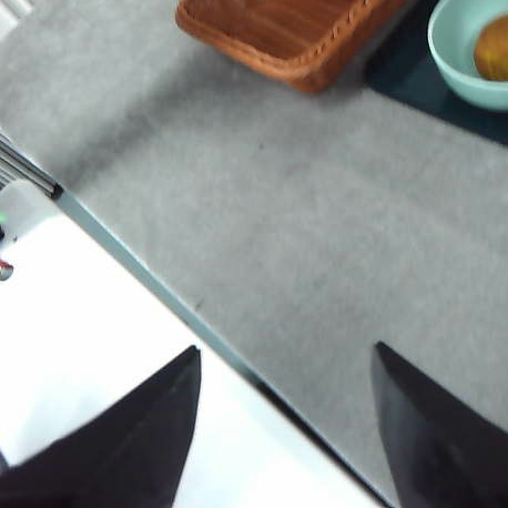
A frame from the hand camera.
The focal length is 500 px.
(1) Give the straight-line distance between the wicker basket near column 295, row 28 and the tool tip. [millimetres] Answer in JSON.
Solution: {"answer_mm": 445}
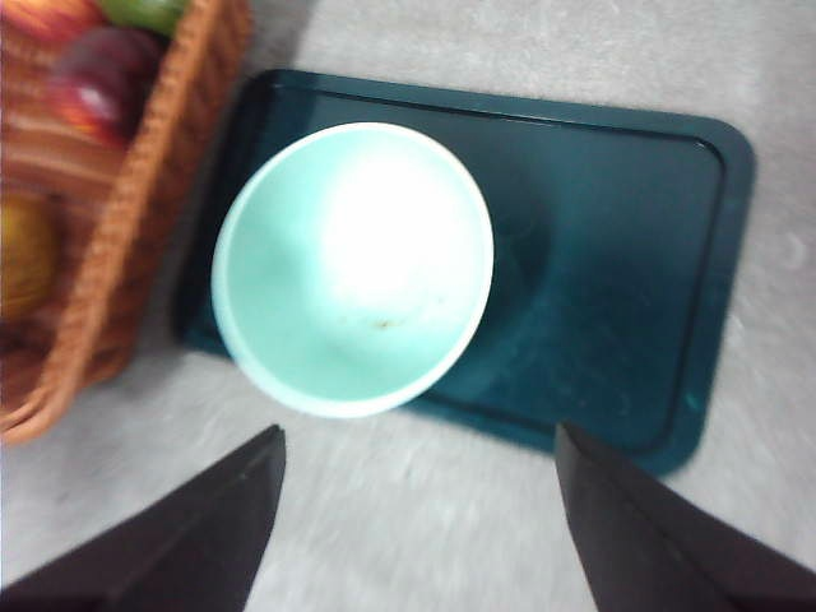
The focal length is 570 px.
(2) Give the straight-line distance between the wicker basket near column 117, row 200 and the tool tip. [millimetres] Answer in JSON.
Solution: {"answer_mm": 214}
